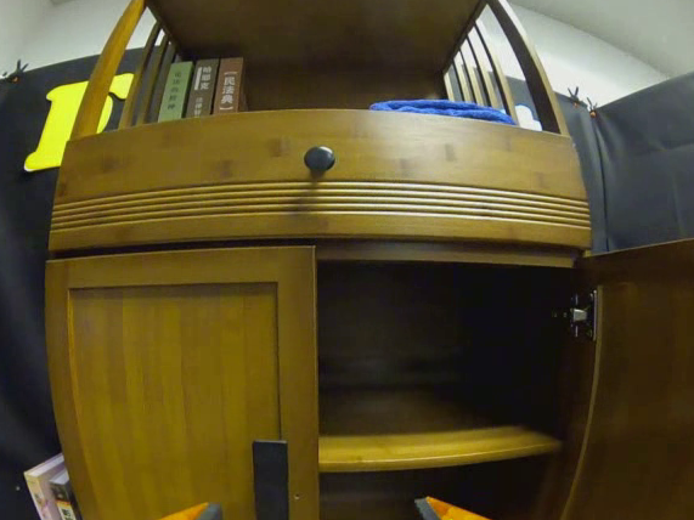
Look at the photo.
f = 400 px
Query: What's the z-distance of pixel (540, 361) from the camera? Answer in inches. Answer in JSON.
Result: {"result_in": 16.0}
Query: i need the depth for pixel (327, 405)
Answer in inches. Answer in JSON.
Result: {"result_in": 20.4}
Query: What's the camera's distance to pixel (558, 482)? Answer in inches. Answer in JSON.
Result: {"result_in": 12.1}
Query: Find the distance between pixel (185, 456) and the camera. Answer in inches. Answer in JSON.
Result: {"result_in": 12.0}
